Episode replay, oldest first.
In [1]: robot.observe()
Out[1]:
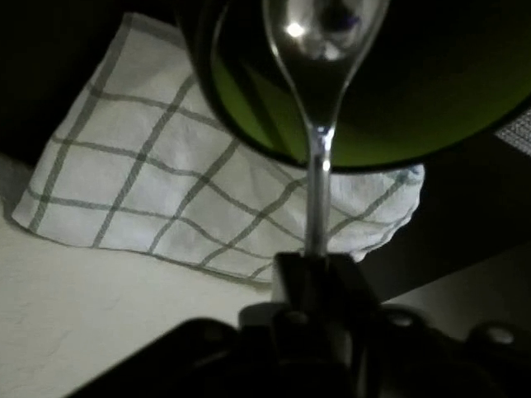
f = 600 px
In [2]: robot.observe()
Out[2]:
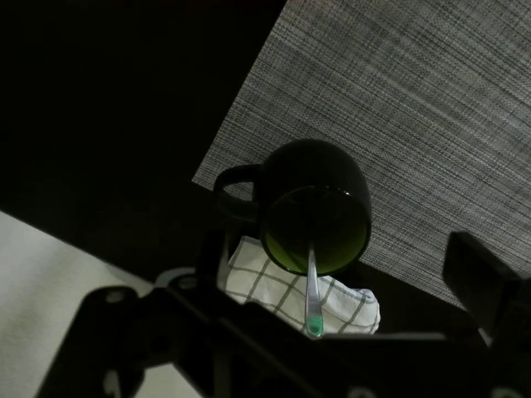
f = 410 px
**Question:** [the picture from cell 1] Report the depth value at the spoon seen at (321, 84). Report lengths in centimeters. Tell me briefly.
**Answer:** Its depth is about 16 cm.

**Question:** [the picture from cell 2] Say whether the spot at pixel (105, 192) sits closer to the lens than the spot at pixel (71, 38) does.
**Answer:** no

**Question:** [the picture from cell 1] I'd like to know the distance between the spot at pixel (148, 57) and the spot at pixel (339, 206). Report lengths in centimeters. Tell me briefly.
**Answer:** Estimated: 13 cm.

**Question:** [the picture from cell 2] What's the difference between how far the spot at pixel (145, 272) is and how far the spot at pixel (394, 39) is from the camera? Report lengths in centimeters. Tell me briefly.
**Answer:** I'd say 13 cm.

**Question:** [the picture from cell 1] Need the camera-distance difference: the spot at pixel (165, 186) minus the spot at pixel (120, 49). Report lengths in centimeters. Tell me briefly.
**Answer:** It's 7 cm farther away.

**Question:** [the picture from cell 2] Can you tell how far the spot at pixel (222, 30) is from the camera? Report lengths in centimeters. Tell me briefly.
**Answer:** The depth is 34 cm.

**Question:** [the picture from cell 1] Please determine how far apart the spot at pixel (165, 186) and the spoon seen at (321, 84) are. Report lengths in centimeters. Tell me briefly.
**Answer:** Around 18 cm, point to point.

